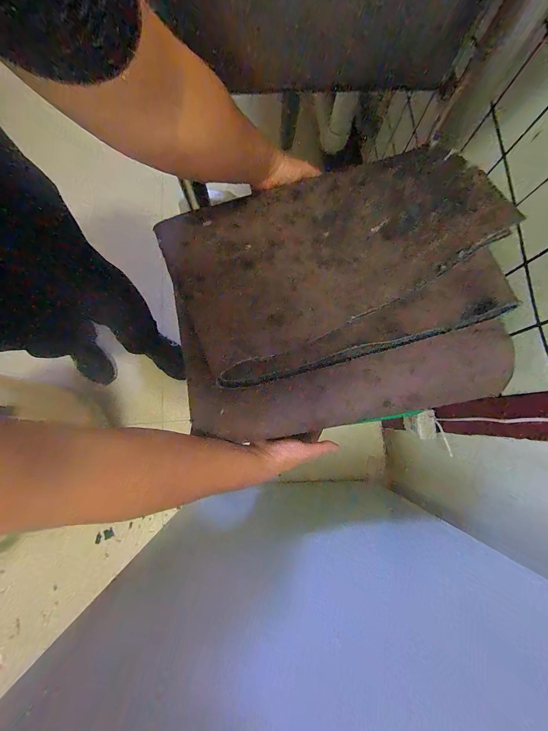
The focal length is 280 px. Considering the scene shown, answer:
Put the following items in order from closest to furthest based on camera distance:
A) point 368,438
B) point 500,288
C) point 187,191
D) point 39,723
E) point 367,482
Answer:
point 39,723 < point 500,288 < point 187,191 < point 367,482 < point 368,438

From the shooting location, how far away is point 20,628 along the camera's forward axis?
274 millimetres

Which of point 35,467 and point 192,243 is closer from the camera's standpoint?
point 35,467

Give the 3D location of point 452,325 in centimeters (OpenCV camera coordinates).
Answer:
(24.6, -5.5, 38.8)

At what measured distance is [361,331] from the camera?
39.4 cm

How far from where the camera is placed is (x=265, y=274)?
417 millimetres

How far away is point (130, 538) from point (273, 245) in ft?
1.652

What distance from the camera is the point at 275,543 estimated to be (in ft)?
1.796

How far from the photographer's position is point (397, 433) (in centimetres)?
101.0

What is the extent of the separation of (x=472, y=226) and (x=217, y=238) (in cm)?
35.3

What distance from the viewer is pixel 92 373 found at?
3.264 feet

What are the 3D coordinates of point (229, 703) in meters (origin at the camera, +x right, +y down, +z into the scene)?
(-0.041, 0.316, 0.264)

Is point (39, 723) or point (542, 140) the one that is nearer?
point (39, 723)

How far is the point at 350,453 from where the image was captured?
105.1 cm

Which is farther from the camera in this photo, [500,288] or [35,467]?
[500,288]

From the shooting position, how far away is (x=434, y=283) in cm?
39.2

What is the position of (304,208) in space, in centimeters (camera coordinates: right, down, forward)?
(4.7, -24.6, 44.3)

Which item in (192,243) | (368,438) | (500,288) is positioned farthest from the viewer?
(368,438)

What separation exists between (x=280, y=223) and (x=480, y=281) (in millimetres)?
292

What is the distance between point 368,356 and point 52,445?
0.361m

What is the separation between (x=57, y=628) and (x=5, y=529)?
0.161 meters

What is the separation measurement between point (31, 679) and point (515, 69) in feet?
2.948

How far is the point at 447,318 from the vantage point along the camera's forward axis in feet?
1.280
